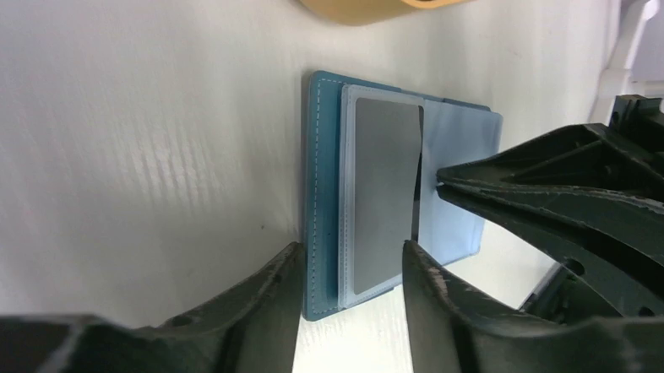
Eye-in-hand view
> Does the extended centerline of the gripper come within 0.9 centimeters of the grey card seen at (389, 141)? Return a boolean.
false
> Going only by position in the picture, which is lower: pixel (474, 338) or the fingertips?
pixel (474, 338)
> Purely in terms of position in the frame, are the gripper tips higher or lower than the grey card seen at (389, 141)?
lower
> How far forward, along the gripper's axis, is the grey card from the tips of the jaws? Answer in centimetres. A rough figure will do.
5 centimeters
